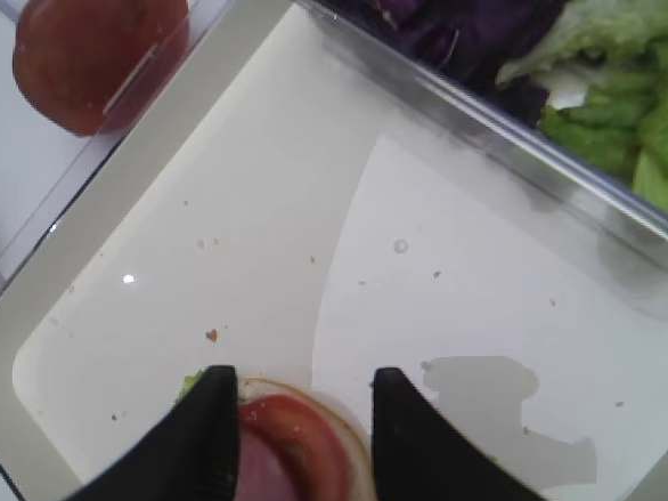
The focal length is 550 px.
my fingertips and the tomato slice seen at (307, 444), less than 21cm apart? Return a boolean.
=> True
